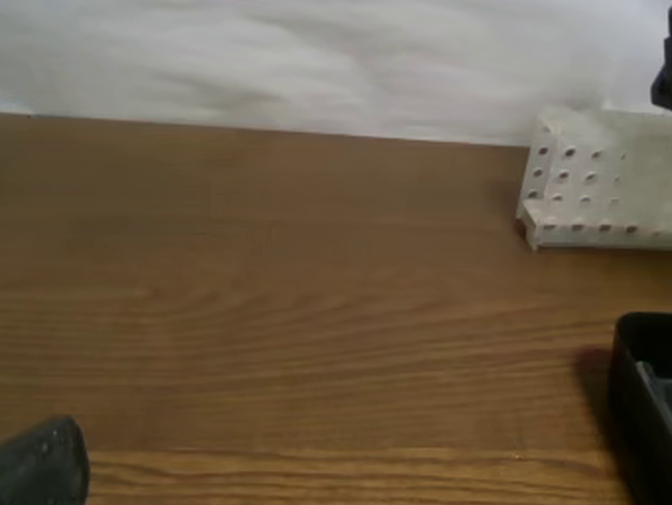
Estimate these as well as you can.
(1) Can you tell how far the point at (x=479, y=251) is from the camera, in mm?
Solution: approximately 465 millimeters
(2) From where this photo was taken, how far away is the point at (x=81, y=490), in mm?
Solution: approximately 105 millimeters
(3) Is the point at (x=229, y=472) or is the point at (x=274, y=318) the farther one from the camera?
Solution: the point at (x=274, y=318)
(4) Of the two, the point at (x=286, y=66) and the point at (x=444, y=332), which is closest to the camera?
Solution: the point at (x=444, y=332)
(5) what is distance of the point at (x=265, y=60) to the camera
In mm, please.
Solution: approximately 598 millimeters
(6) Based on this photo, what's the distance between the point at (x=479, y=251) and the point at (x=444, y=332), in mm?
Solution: approximately 101 millimeters
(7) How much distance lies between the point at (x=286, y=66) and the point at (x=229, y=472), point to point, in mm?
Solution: approximately 408 millimeters
